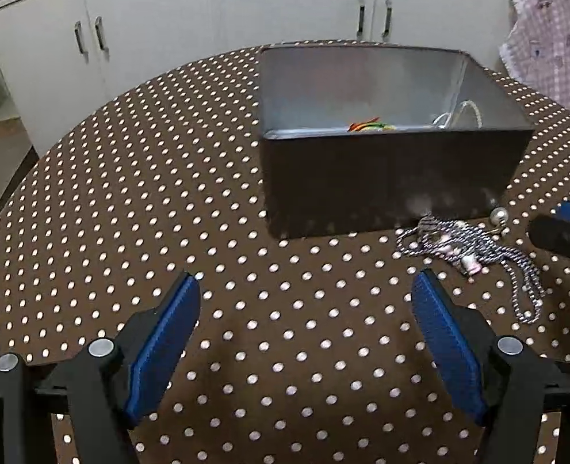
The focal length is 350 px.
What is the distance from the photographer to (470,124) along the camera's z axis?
0.208m

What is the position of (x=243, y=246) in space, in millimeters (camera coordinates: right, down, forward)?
(-22, 8, 188)

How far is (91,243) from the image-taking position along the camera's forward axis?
188mm

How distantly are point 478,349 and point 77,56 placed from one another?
1.080 metres

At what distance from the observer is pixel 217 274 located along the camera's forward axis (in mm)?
177

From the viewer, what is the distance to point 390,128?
0.235 metres

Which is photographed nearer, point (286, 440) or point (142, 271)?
point (286, 440)

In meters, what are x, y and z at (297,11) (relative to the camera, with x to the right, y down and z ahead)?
(0.024, -0.524, 0.739)

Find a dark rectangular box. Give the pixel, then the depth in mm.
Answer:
[390,180], 161 mm

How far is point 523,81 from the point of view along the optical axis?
0.781 metres

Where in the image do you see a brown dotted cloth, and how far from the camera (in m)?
(247, 289), 0.172 m

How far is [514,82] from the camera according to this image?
0.304 metres

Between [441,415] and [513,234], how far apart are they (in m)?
0.120

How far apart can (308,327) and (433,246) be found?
79mm

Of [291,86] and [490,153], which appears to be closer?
[490,153]

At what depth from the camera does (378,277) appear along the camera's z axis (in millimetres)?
174

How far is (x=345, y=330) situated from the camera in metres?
0.157

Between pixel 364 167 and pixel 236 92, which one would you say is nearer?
pixel 364 167

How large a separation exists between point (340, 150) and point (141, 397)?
0.118m
